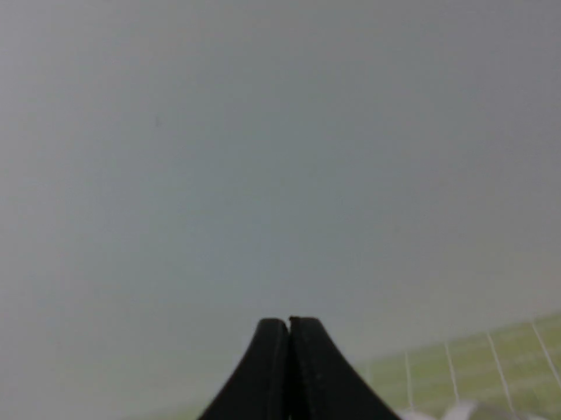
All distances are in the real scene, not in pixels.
Euclidean distance the spot at [31, 25] to the spot at [339, 287]:
41.6 centimetres
the spot at [437, 288] camera distance:
60.2 centimetres
the spot at [123, 265] depth:
62.0 centimetres
range to the spot at [339, 287]:
61.1 centimetres
the spot at [408, 17] distance from viewpoint:
47.5 centimetres
farther item, the spot at [31, 25] vs the spot at [63, 248]:
the spot at [63, 248]
